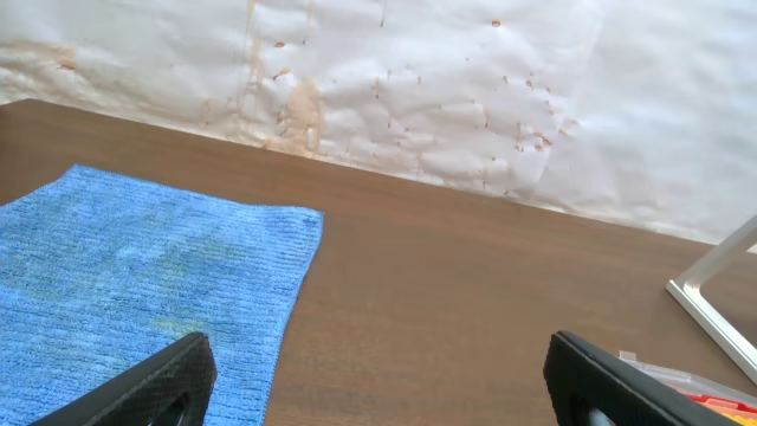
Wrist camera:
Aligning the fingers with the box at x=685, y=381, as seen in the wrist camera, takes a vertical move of 0.22 m down.
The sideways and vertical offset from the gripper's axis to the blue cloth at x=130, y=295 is 0.20 m left and 0.12 m down.
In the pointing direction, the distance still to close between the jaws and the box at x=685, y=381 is 0.19 m.
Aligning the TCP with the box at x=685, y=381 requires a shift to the right.
